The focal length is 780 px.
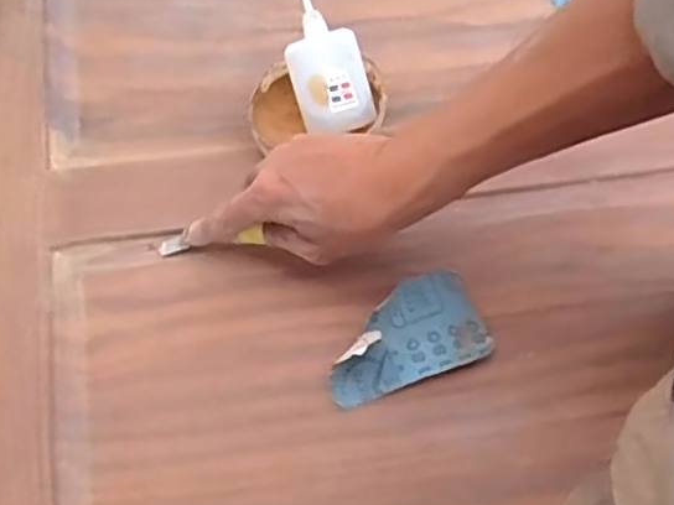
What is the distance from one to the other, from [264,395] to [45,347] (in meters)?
0.152

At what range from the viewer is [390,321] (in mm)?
538

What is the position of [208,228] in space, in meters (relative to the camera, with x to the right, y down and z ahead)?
(-0.086, -0.016, 0.517)

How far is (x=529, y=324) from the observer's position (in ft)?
1.785

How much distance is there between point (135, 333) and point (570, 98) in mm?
314

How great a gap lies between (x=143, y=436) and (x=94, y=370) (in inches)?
2.16

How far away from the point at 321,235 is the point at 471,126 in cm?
11.1

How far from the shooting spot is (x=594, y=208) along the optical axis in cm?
57.9

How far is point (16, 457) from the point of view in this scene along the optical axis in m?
0.495

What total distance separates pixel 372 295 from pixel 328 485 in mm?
129

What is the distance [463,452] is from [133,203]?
287mm

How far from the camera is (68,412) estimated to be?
50.4cm

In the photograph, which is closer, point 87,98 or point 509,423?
point 509,423

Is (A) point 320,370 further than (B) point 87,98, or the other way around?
(B) point 87,98

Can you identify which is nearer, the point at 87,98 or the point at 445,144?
the point at 445,144

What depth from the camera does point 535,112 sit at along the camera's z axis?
1.295 feet

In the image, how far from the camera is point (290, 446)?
19.79 inches

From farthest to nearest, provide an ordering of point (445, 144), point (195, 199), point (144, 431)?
point (195, 199) > point (144, 431) > point (445, 144)

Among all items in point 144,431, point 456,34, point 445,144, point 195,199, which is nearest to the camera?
point 445,144

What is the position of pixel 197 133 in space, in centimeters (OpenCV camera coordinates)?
(-10.7, -9.1, 58.6)

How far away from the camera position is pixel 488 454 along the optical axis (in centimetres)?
50.9

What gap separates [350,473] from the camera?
0.499 m

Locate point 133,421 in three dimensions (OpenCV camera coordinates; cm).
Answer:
(-13.2, 10.9, 50.4)
